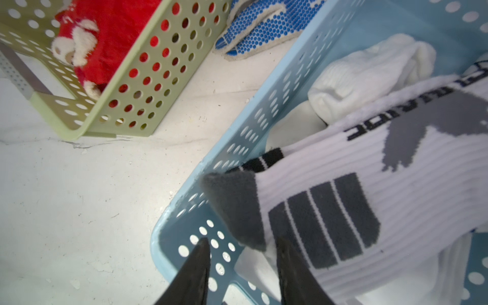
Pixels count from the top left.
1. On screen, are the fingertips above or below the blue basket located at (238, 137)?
Below
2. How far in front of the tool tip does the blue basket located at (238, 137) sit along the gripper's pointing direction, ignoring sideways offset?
4.6 centimeters
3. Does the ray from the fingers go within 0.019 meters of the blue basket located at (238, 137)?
No
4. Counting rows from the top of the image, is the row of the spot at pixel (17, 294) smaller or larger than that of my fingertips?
Larger
